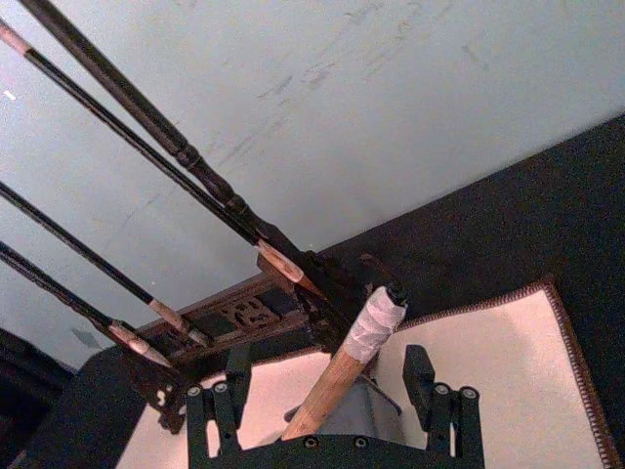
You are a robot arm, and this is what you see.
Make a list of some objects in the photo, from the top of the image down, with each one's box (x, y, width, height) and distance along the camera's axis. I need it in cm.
- wooden stick: [21, 0, 280, 257]; 20.4 cm
- wooden stick: [0, 241, 171, 126]; 37.5 cm
- white felt mat: [376, 285, 242, 184]; 23.1 cm
- wooden stick: [282, 287, 124, 153]; 14.3 cm
- white felt mat: [117, 352, 212, 117]; 35.8 cm

